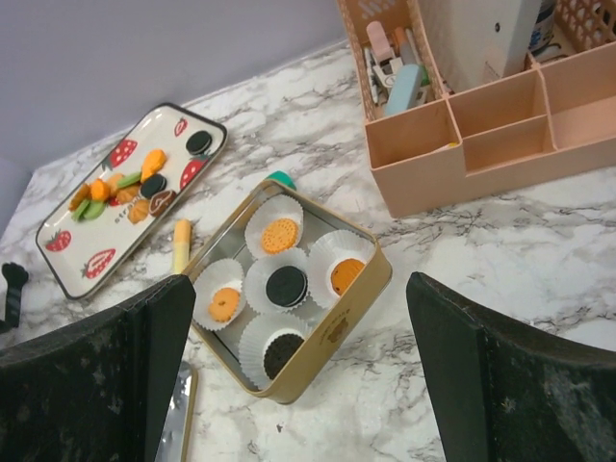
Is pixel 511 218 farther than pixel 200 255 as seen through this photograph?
No

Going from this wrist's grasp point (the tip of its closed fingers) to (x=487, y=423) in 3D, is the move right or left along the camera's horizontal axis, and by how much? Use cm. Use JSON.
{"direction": "right", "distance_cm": 4.4}

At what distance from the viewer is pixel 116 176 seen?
686 millimetres

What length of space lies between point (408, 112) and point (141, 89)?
1.853 ft

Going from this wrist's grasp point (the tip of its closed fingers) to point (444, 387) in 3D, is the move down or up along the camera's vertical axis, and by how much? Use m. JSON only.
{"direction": "down", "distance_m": 0.024}

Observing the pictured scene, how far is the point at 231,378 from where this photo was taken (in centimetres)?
40.3

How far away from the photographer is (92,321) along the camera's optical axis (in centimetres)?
9.4

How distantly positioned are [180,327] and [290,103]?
52.8 centimetres

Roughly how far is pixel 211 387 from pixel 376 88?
433 millimetres

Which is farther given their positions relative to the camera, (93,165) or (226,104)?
(93,165)

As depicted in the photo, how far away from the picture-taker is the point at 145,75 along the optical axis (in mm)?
690

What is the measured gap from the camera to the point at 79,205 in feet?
2.174

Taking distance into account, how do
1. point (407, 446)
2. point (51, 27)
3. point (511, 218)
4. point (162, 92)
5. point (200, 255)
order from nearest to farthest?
point (407, 446), point (511, 218), point (200, 255), point (51, 27), point (162, 92)

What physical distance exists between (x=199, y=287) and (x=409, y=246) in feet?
0.809

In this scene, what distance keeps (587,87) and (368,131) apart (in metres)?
0.207

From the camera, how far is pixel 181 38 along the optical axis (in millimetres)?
634

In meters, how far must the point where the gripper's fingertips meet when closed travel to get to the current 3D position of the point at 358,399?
0.238

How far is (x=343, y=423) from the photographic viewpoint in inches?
13.25

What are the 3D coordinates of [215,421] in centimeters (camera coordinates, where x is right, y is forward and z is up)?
(-9.9, 38.5, -19.3)

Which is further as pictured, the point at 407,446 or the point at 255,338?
the point at 255,338

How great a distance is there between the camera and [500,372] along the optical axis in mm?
75

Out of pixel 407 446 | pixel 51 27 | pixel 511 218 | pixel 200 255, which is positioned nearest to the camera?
pixel 407 446

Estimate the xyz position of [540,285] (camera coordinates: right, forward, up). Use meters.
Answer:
(0.202, 0.329, -0.045)

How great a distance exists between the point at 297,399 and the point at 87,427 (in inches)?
12.13

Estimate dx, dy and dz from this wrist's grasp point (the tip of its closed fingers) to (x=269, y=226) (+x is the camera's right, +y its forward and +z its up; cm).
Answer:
(-4.6, 31.6, 2.8)

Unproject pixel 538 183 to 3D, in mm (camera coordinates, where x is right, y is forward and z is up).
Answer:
(227, 373, 50)

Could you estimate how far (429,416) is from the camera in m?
0.313
